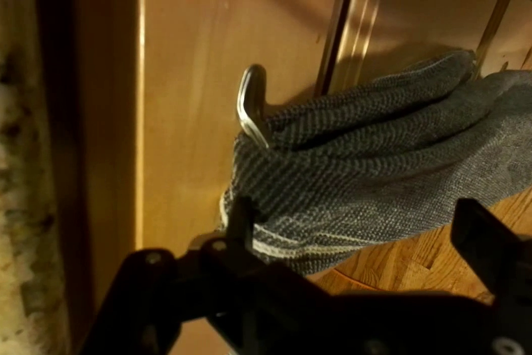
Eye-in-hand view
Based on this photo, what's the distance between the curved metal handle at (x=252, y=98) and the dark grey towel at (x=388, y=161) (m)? About 0.082 metres.
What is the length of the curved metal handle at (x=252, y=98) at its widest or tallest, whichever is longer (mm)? About 35 millimetres.
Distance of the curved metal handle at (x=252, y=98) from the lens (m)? About 0.177 metres.
